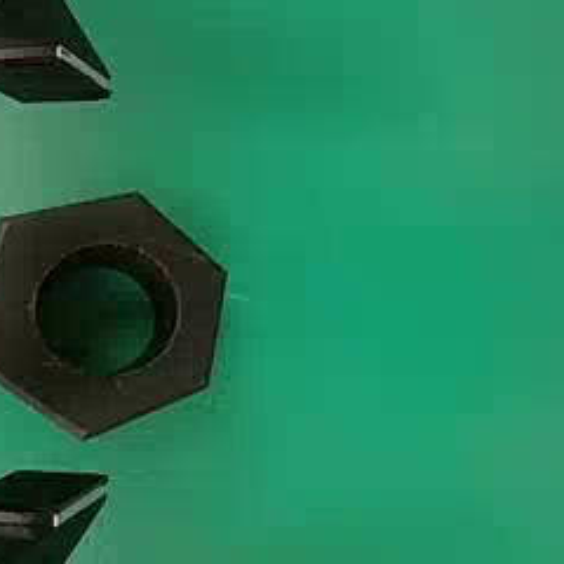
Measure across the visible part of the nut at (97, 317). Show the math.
Physical size ≈ 9.3 cm
Endpoints: (64, 428), (135, 194)
Apparent size = √((135 − 64)² + (428 − 194)²) = 245 px
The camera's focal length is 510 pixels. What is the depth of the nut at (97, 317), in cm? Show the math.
Distance = focal length × physical size / apparent size = 510 × 9.3 / 245 = 19.4 cm
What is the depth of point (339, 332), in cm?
29.8
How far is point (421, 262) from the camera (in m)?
0.340
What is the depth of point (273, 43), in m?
0.301
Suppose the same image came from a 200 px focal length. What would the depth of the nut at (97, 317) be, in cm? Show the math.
Distance = focal length × physical size / apparent size = 200 × 9.3 / 245 = 7.6 cm
